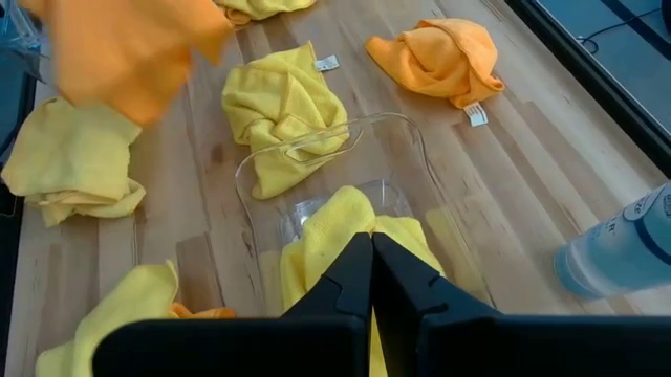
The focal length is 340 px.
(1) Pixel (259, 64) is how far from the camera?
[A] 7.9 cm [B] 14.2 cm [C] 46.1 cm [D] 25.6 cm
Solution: C
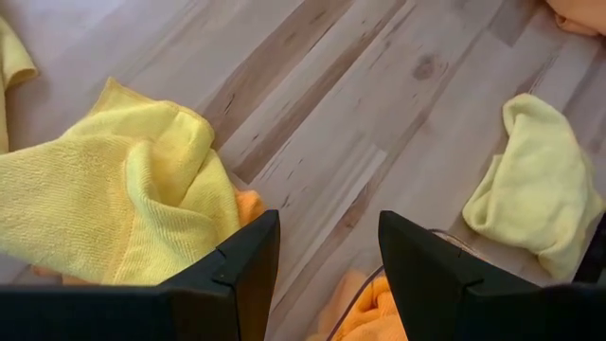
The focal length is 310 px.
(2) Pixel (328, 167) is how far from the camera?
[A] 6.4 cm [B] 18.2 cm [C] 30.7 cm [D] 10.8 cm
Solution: C
